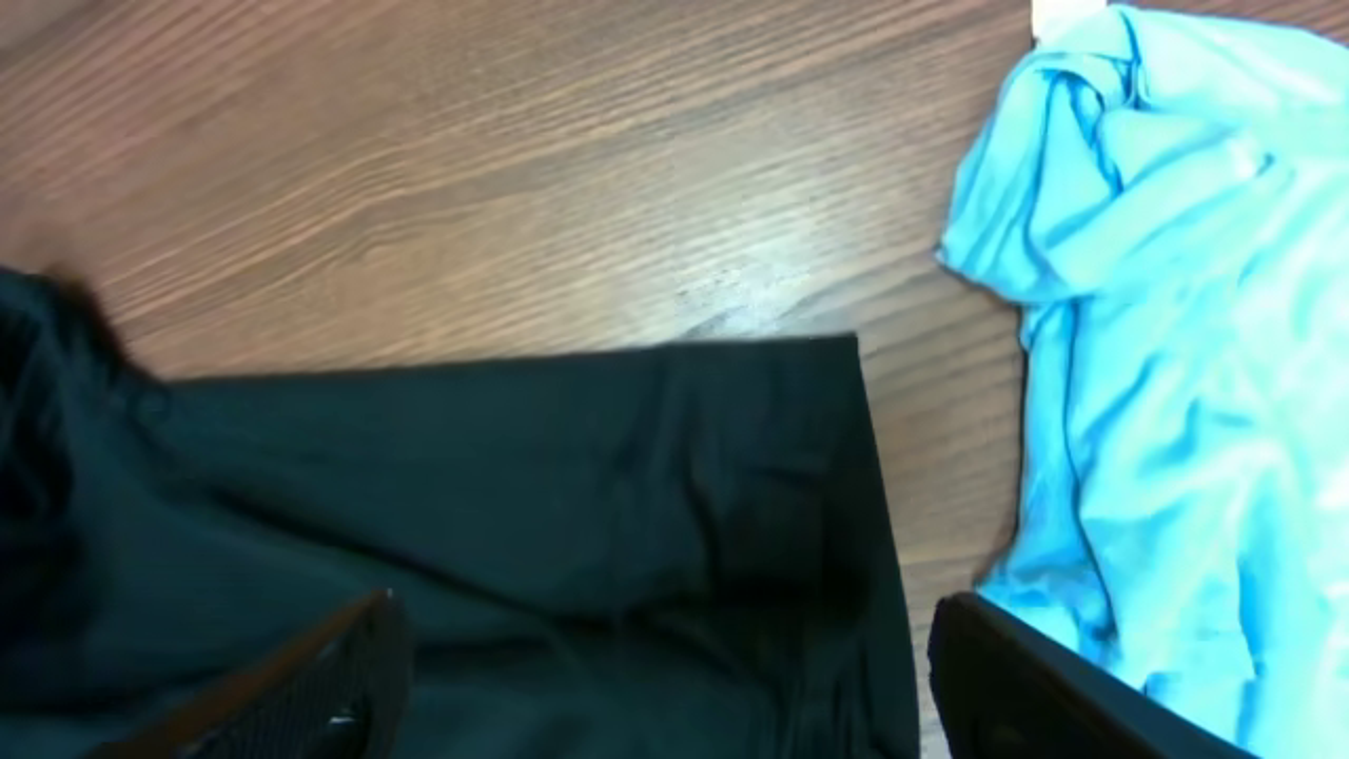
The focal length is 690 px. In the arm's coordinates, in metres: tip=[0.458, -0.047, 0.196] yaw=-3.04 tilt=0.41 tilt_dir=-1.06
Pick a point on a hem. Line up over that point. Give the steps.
Hem: pixel (804, 485)
Where the gripper would land: (753, 435)
Gap right in the picture ≈ 0.022 m
Gap up in the picture ≈ -0.021 m
Picture right, in the arm's axes = (cos(yaw), sin(yaw)) = (cos(-3.04), sin(-3.04)) = (-0.995, -0.101)
Picture up, in the arm's axes = (-sin(yaw), cos(yaw)) = (0.101, -0.995)
Move = gap right × picture right + gap up × picture up = 0.022 × (-0.995, -0.101) + (-0.021) × (0.101, -0.995) = (-0.024, 0.019) m
Target = tip + move = (0.458, -0.047) + (-0.024, 0.019) = (0.434, -0.028) m
Length of the move = √((-0.024)² + 0.019²) = 0.031 m
Lined up before the move (within 0.02 m)? 0.031 ≥ 0.02, so no
